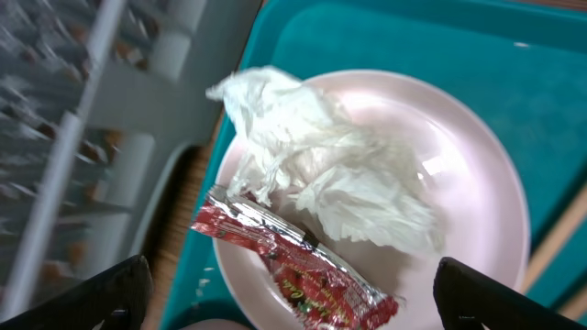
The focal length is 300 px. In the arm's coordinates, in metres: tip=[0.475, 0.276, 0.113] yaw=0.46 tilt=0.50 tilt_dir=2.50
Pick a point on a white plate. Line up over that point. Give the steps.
White plate: pixel (390, 101)
Going straight down, the gripper lands at: (326, 222)
Error right in the picture ≈ 0.038 m
Error up in the picture ≈ 0.074 m
Picture right, in the arm's axes = (cos(yaw), sin(yaw)) = (cos(0.46), sin(0.46)) = (0.896, 0.444)
Picture up, in the arm's axes = (-sin(yaw), cos(yaw)) = (-0.444, 0.896)
Move = error right * picture right + error up * picture up = 0.038 * (0.896, 0.444) + 0.074 * (-0.444, 0.896) = (0.001, 0.083) m
Goal = tip + move = (0.475, 0.276) + (0.001, 0.083) = (0.476, 0.359) m
Distance to move = sqrt(0.001^2 + 0.083^2) = 0.083 m
Lined up already (within 0.02 m)? 0.083 >= 0.02, so no
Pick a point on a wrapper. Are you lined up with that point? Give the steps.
Wrapper: pixel (335, 302)
Going straight down, the gripper lands at: (326, 222)
Error right in the picture ≈ 0.005 m
Error up in the picture ≈ -0.051 m
Picture right, in the arm's axes = (cos(yaw), sin(yaw)) = (cos(0.46), sin(0.46)) = (0.896, 0.444)
Picture up, in the arm's axes = (-sin(yaw), cos(yaw)) = (-0.444, 0.896)
Move = error right * picture right + error up * picture up = 0.005 * (0.896, 0.444) + (-0.051) * (-0.444, 0.896) = (0.027, -0.043) m
Goal = tip + move = (0.475, 0.276) + (0.027, -0.043) = (0.502, 0.233) m
Distance to move = sqrt(0.027^2 + (-0.043)^2) = 0.051 m
Lined up (within 0.02 m)? 0.051 >= 0.02, so no
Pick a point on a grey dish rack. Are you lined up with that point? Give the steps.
Grey dish rack: pixel (145, 104)
Going straight down, the gripper lands at: (326, 222)
Error right in the picture ≈ -0.098 m
Error up in the picture ≈ 0.070 m
Picture right, in the arm's axes = (cos(yaw), sin(yaw)) = (cos(0.46), sin(0.46)) = (0.896, 0.444)
Picture up, in the arm's axes = (-sin(yaw), cos(yaw)) = (-0.444, 0.896)
Move = error right * picture right + error up * picture up = -0.098 * (0.896, 0.444) + 0.070 * (-0.444, 0.896) = (-0.119, 0.019) m
Goal = tip + move = (0.475, 0.276) + (-0.119, 0.019) = (0.356, 0.295) m
Distance to move = sqrt((-0.119)^2 + 0.019^2) = 0.121 m
Lined up (within 0.02 m)? 0.121 >= 0.02, so no
